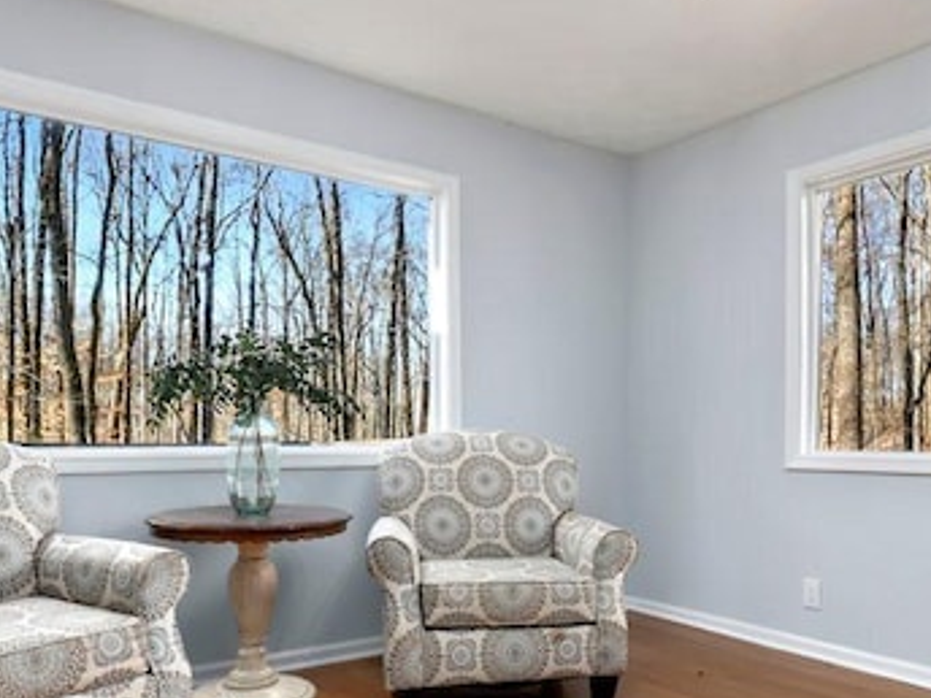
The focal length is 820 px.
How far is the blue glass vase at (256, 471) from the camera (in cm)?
277.1
